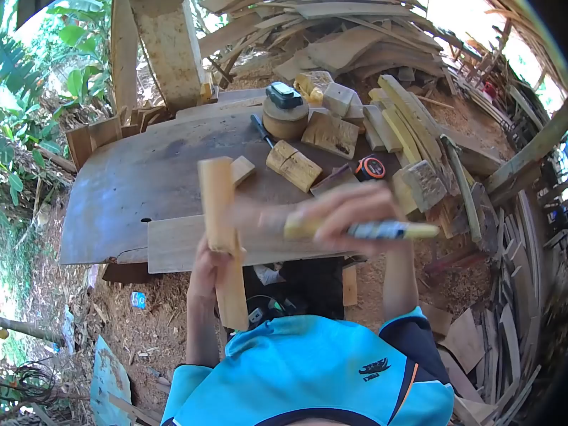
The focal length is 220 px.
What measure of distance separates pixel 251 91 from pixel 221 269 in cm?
66.7

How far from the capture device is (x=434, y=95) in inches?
73.72

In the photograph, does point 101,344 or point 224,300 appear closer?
point 224,300

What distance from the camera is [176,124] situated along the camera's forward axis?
50.2cm

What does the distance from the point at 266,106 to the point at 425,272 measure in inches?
51.53

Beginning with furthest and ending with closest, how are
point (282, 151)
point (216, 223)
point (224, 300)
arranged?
point (282, 151)
point (224, 300)
point (216, 223)

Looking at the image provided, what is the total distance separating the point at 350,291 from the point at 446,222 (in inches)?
30.24

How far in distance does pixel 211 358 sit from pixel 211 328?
0.07m

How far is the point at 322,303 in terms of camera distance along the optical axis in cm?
47.9

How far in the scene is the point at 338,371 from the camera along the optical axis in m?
0.20

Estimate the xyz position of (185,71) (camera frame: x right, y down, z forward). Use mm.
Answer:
(-311, -472, 559)

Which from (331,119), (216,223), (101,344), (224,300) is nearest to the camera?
(216,223)

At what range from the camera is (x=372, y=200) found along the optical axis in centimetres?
18.1

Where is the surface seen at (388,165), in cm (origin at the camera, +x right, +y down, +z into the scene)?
(25.9, -11.6, 48.6)

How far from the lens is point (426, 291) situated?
1.09 m

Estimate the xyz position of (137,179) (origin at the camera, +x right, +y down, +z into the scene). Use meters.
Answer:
(-0.342, -0.083, 0.427)

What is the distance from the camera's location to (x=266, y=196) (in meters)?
0.43

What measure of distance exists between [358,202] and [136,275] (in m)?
1.38

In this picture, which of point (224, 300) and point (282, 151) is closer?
point (224, 300)

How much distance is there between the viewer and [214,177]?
0.25 metres

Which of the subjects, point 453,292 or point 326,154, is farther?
point 453,292

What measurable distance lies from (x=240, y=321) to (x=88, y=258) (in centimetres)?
40.0

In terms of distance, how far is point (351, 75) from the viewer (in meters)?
1.65
